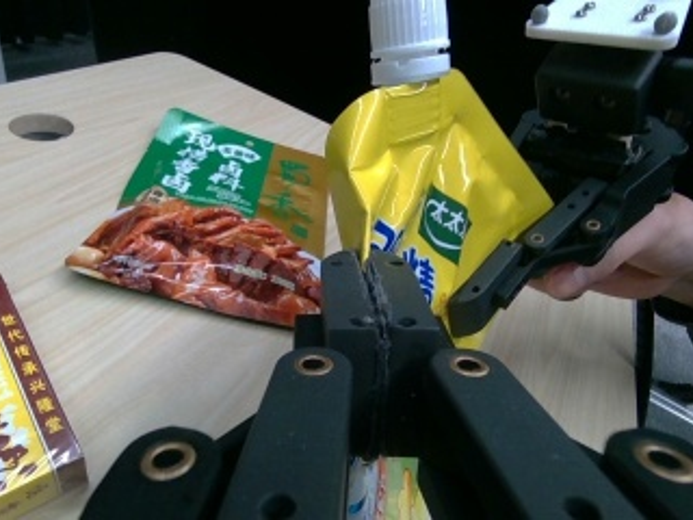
What is the direct line distance between the surface at [598, 55] and the surface at [172, 284]? I need it in m. Answer: 0.252 m
I need to know: is the surface at [598, 55] nearer the camera than the surface at [631, 388] is? Answer: Yes
The surface at [663, 410] closer than the surface at [362, 263]? Answer: No
